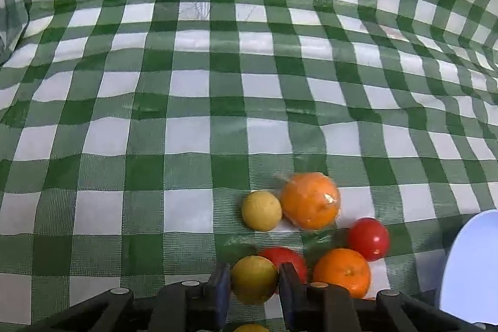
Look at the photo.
[request] Give your best guess for how wide the small yellow fruit at (261, 212) is.
[reply] 1.0 inches
[request] What's the distance from my viewpoint to the checked cloth?
[reply] 10.7 inches
[request] gripper aperture needed for the orange fruit at (309, 198)?
[reply] 1.5 inches
